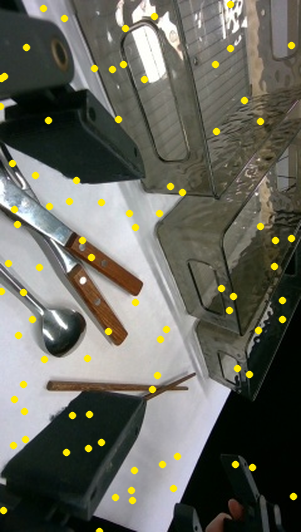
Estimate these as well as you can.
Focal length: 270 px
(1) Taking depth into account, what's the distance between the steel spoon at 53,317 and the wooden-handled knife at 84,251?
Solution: 2.2 in
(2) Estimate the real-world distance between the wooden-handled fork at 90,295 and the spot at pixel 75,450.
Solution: 5.9 in
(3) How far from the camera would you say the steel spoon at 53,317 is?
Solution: 8.1 in
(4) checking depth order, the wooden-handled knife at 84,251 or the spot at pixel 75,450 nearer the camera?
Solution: the spot at pixel 75,450
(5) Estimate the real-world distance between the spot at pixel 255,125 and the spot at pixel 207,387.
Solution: 16.0 in
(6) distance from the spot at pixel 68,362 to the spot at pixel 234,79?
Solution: 14.7 in
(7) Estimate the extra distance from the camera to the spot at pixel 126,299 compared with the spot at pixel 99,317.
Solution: 1.4 in
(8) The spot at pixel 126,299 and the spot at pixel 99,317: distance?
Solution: 1.7 in
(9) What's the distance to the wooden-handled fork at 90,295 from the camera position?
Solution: 8.6 in
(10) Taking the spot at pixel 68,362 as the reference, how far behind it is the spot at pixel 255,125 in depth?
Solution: 2.5 in
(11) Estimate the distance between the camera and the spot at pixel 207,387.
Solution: 18.7 in
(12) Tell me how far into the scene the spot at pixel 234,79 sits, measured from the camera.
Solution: 13.2 in
